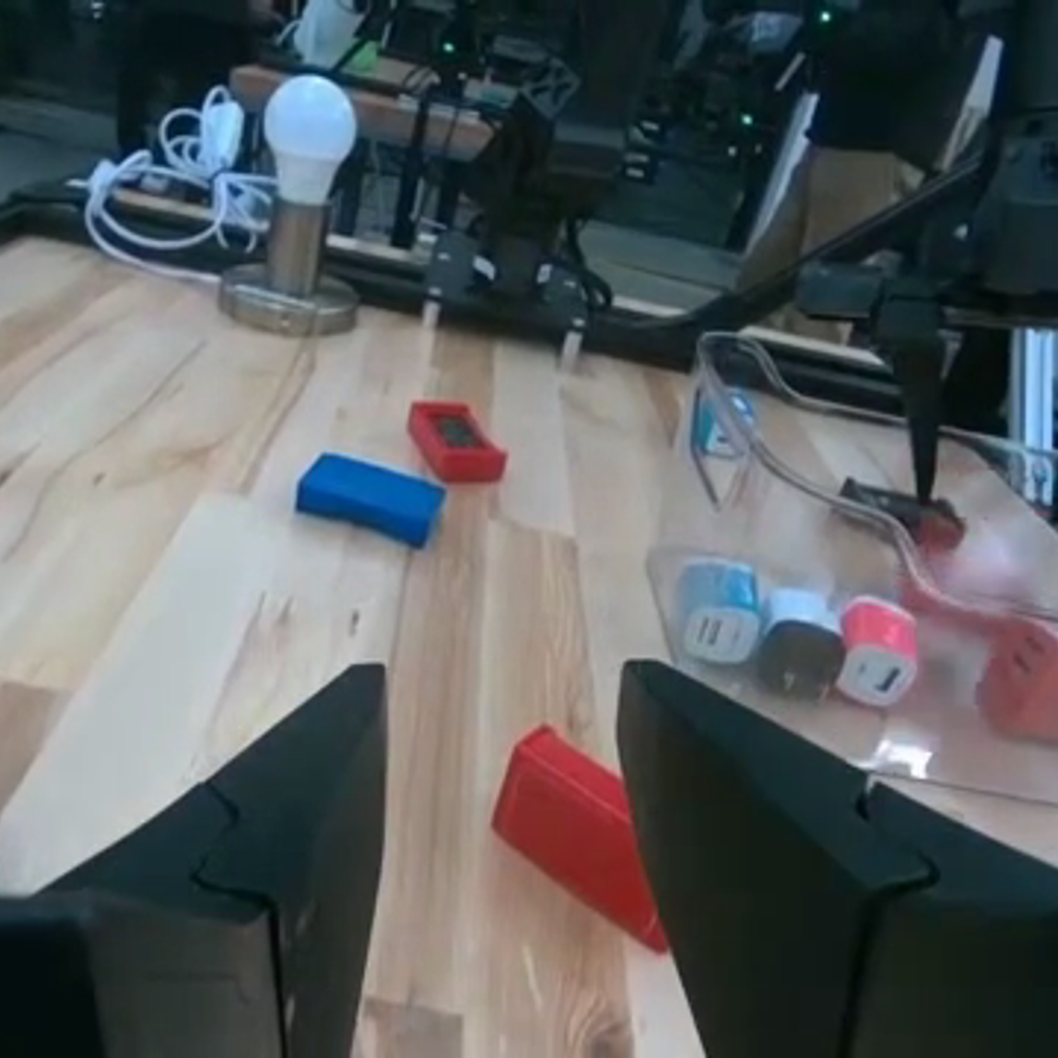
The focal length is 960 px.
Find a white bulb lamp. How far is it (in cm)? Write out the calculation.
Pixel: (283, 298)
Endpoints: (289, 80), (289, 333)
Size in pixels = 333 − 80 = 253 px
Real size ≈ 15.8 cm
Depth = focal length × real size ÷ size in pixels = 960 × 15.8 ÷ 253 = 60.0 cm
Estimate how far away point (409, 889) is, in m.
0.27
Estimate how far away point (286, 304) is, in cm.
64.4
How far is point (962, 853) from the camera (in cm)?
6.3
